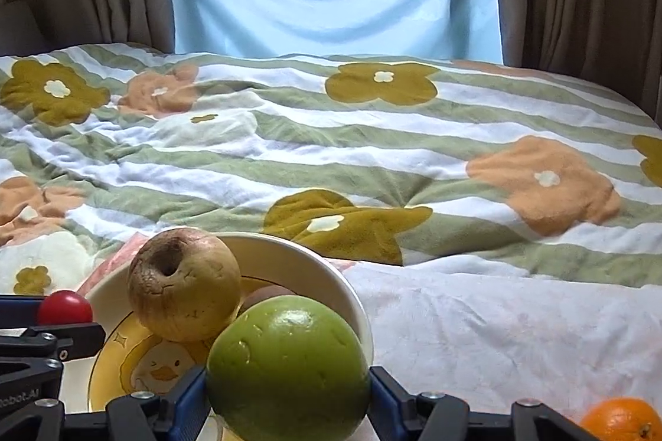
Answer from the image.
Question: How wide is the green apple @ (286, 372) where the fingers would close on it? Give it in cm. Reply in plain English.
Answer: roughly 4.7 centimetres

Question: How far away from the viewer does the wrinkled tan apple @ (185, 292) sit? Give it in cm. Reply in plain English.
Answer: Depth: 24.6 centimetres.

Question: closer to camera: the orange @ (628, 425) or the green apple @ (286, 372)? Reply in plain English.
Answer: The green apple is nearer the lens.

